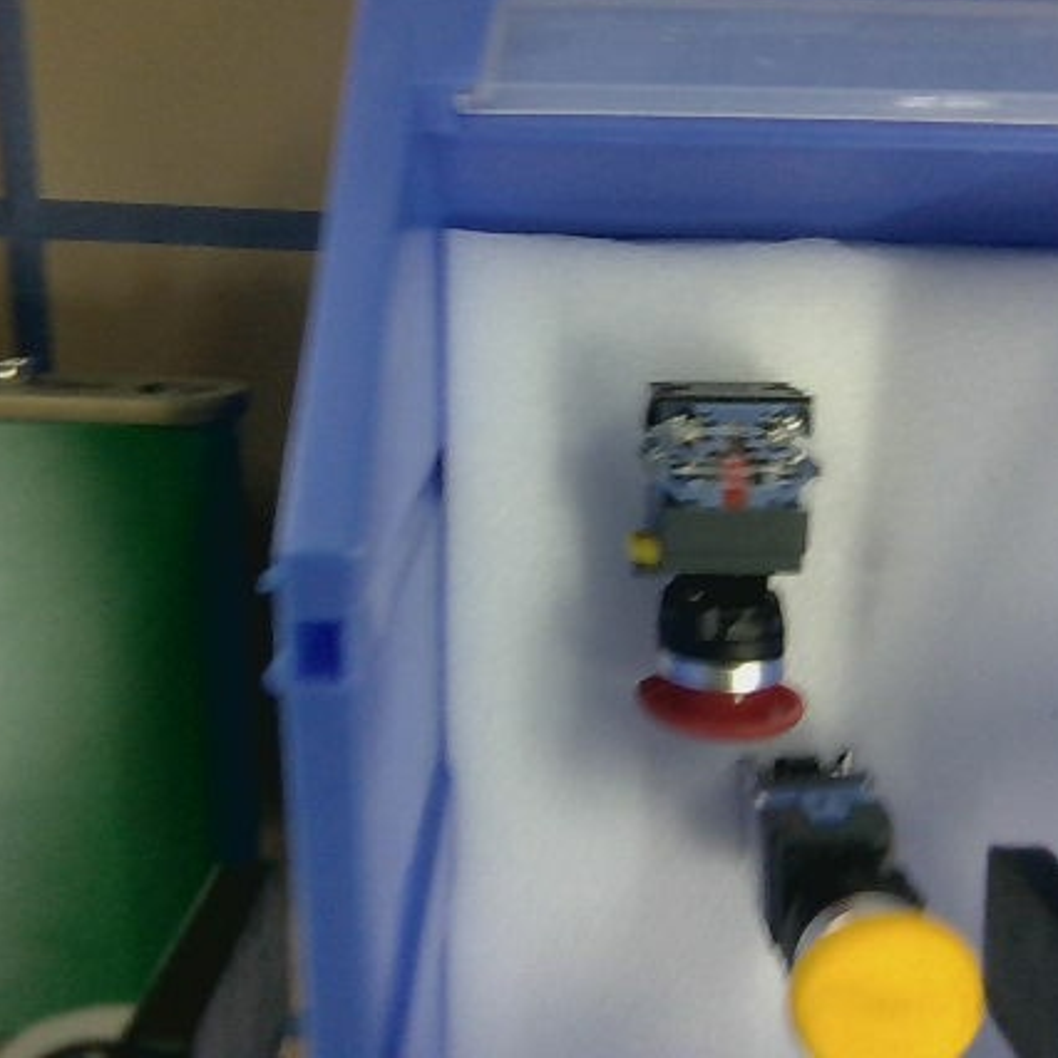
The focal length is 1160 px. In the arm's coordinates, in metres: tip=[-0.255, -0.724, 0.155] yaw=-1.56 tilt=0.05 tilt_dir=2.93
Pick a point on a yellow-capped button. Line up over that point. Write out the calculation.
Yellow-capped button: pixel (877, 979)
Spot straight below the gripper: (596, 613)
Gap right in the picture ~ 0.050 m
Gap up in the picture ~ -0.055 m
Picture right, in the arm's axes = (cos(yaw), sin(yaw)) = (cos(-1.56), sin(-1.56)) = (0.011, -1.000)
Picture up, in the arm's axes = (-sin(yaw), cos(yaw)) = (1.000, 0.011)
Move = gap right * picture right + gap up * picture up = 0.050 * (0.011, -1.000) + (-0.055) * (1.000, 0.011) = (-0.054, -0.051) m
Goal = tip + move = (-0.255, -0.724) + (-0.054, -0.051) = (-0.309, -0.775) m
Distance to move = sqrt((-0.054)**2 + (-0.051)**2) = 0.074 m
Lined up before the move (within 0.02 m)? 0.074 >= 0.02, so no
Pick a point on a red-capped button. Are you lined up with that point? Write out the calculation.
Red-capped button: pixel (728, 589)
Spot straight below the gripper: (596, 613)
Gap right in the picture ~ 0.028 m
Gap up in the picture ~ 0.012 m
Picture right, in the arm's axes = (cos(yaw), sin(yaw)) = (cos(-1.56), sin(-1.56)) = (0.011, -1.000)
Picture up, in the arm's axes = (-sin(yaw), cos(yaw)) = (1.000, 0.011)
Move = gap right * picture right + gap up * picture up = 0.028 * (0.011, -1.000) + 0.012 * (1.000, 0.011) = (0.012, -0.028) m
Goal = tip + move = (-0.255, -0.724) + (0.012, -0.028) = (-0.243, -0.752) m
Distance to move = sqrt(0.012**2 + (-0.028)**2) = 0.030 m
Lined up (within 0.02 m)? 0.030 >= 0.02, so no
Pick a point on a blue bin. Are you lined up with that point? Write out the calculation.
Blue bin: pixel (339, 363)
Spot straight below the gripper: (596, 613)
Gap right in the picture ~ -0.043 m
Gap up in the picture ~ 0.069 m
Picture right, in the arm's axes = (cos(yaw), sin(yaw)) = (cos(-1.56), sin(-1.56)) = (0.011, -1.000)
Picture up, in the arm's axes = (-sin(yaw), cos(yaw)) = (1.000, 0.011)
Move = gap right * picture right + gap up * picture up = -0.043 * (0.011, -1.000) + 0.069 * (1.000, 0.011) = (0.069, 0.044) m
Goal = tip + move = (-0.255, -0.724) + (0.069, 0.044) = (-0.186, -0.680) m
Distance to move = sqrt(0.069**2 + 0.044**2) = 0.082 m
Lined up (within 0.02 m)? 0.082 >= 0.02, so no
